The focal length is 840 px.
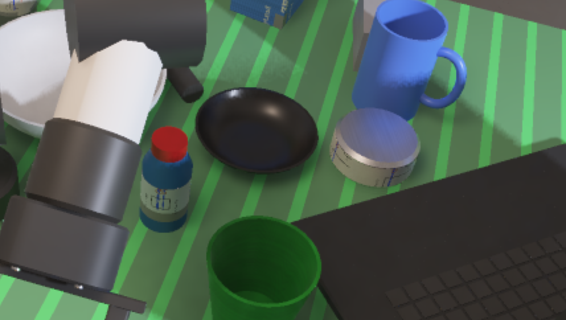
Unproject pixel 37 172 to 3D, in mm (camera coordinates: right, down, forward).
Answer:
(-129, 6, 434)

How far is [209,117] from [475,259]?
0.951 feet

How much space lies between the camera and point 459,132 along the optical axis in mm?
906

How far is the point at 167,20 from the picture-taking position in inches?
17.53

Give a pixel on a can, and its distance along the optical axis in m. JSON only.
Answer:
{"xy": [374, 147], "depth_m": 0.816}

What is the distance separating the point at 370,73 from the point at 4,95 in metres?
0.366

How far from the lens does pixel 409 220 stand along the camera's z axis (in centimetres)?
78.7

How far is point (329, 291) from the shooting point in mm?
712

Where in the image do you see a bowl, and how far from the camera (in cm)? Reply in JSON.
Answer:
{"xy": [257, 130], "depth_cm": 85.2}

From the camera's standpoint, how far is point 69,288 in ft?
1.429

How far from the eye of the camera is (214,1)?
1004mm

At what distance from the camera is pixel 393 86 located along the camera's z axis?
0.864m

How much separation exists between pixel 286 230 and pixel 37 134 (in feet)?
0.830

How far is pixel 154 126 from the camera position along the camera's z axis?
0.838 m

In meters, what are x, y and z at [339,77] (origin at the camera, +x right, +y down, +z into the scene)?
(0.062, -0.091, 0.941)

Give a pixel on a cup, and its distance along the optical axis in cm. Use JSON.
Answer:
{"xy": [259, 275], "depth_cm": 69.7}
